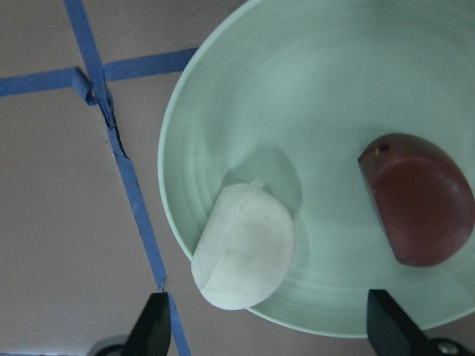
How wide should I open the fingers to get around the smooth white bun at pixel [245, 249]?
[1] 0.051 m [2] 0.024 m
[1]

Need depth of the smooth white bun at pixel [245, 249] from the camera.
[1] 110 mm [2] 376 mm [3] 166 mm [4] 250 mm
[3]

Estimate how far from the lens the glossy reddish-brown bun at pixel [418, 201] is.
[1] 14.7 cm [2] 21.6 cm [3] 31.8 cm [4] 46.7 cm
[1]

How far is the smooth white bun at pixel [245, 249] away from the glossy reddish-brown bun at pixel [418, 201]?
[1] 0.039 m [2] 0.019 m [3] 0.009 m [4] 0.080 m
[4]

